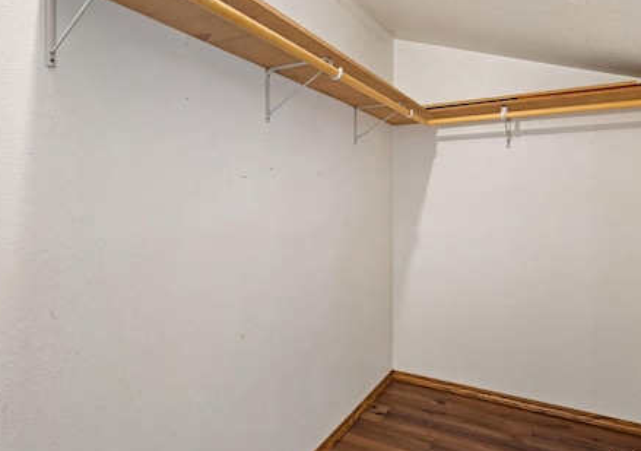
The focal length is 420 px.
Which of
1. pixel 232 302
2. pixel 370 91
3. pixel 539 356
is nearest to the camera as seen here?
pixel 232 302

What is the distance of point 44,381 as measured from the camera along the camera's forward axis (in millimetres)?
1013

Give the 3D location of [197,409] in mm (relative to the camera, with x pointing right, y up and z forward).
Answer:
(-422, -632, 1451)

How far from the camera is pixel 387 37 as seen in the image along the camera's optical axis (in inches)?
112

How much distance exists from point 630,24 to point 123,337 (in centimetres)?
219

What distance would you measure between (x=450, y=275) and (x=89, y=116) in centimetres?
246

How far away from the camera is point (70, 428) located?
107cm

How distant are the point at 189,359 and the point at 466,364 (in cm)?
214

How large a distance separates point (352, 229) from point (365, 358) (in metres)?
0.86

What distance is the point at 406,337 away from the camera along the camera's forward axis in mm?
3094

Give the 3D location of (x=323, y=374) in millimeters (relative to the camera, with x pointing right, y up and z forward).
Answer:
(15, -781, 2221)

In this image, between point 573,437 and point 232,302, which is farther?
point 573,437

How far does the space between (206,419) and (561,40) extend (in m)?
2.33

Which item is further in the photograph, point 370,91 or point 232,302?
point 370,91

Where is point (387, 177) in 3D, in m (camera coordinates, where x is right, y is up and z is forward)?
(0.48, 0.35, 3.00)

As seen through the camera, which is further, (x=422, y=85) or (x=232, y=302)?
(x=422, y=85)

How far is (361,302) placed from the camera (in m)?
2.64

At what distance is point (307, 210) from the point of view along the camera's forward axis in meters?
2.05

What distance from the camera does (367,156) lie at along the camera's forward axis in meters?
2.68

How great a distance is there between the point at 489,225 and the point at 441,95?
943 millimetres

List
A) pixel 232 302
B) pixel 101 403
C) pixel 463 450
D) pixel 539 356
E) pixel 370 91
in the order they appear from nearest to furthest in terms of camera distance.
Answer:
pixel 101 403
pixel 232 302
pixel 370 91
pixel 463 450
pixel 539 356

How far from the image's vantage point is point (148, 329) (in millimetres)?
1268

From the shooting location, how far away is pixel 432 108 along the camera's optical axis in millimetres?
2642
